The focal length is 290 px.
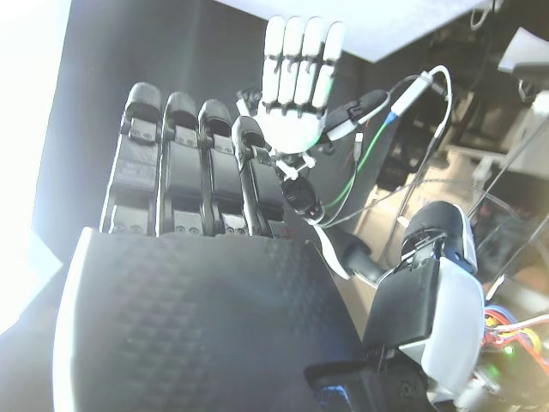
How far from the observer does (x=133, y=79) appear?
665mm
